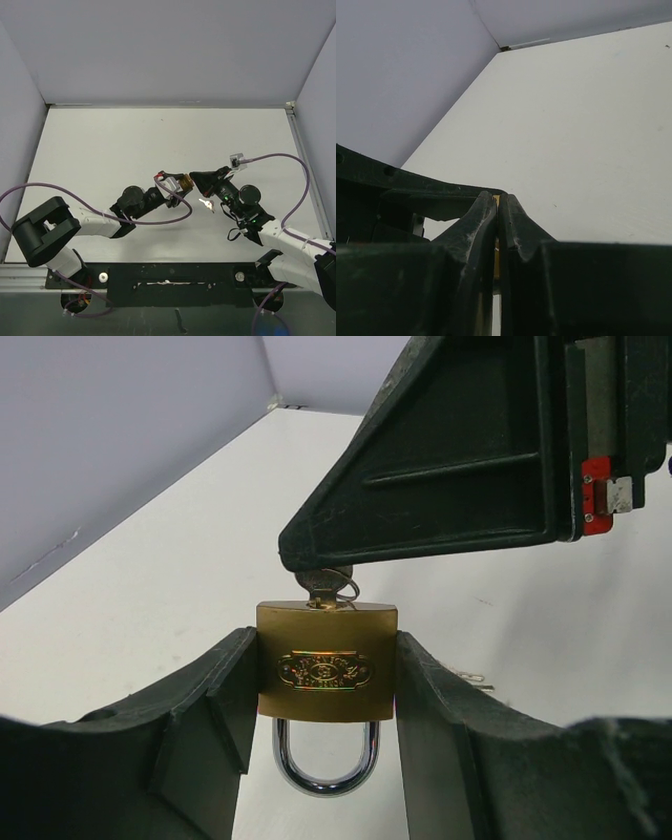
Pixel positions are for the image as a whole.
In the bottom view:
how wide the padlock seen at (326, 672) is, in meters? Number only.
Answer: 0.044
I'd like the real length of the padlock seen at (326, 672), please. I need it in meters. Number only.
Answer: 0.084
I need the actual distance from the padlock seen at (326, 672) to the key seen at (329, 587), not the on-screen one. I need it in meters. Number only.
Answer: 0.028
